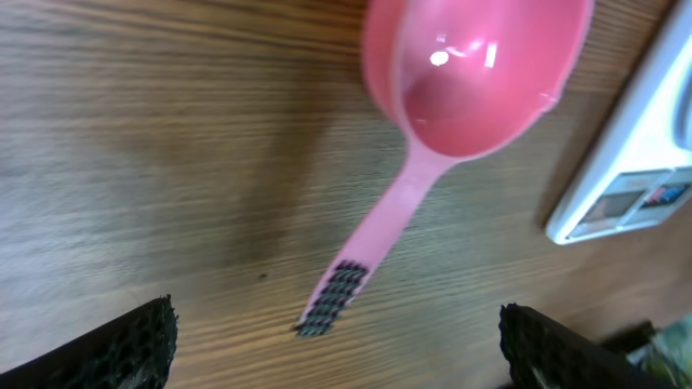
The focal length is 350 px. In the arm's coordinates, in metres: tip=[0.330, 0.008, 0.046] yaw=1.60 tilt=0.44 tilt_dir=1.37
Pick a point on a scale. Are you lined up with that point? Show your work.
Scale: pixel (628, 190)
Spot straight below the gripper: (282, 206)
Gap right in the image ≈ 0.223 m
Gap up in the image ≈ -0.035 m (measured parallel to the ground, though from here the point appears above the landing spot)
Image right, in the arm's axes = (cos(yaw), sin(yaw)) = (cos(1.60), sin(1.60)) = (-0.029, 1.000)
Image up, in the arm's axes = (-sin(yaw), cos(yaw)) = (-1.000, -0.029)
Move = gap right * image right + gap up * image up = 0.223 * (-0.029, 1.000) + (-0.035) * (-1.000, -0.029) = (0.029, 0.224) m
Goal = tip + move = (0.330, 0.008) + (0.029, 0.224) = (0.359, 0.232) m
Distance to move = sqrt(0.029^2 + 0.224^2) = 0.226 m
Lined up (within 0.02 m)? 0.226 >= 0.02, so no
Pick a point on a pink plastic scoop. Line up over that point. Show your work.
Pink plastic scoop: pixel (469, 59)
Spot straight below the gripper: (282, 206)
Gap right in the image ≈ 0.080 m
Gap up in the image ≈ 0.053 m
Image right, in the arm's axes = (cos(yaw), sin(yaw)) = (cos(1.60), sin(1.60)) = (-0.029, 1.000)
Image up, in the arm's axes = (-sin(yaw), cos(yaw)) = (-1.000, -0.029)
Move = gap right * image right + gap up * image up = 0.080 * (-0.029, 1.000) + 0.053 * (-1.000, -0.029) = (-0.055, 0.078) m
Goal = tip + move = (0.330, 0.008) + (-0.055, 0.078) = (0.275, 0.086) m
Distance to move = sqrt((-0.055)^2 + 0.078^2) = 0.095 m
Lined up already (within 0.02 m)? 0.095 >= 0.02, so no
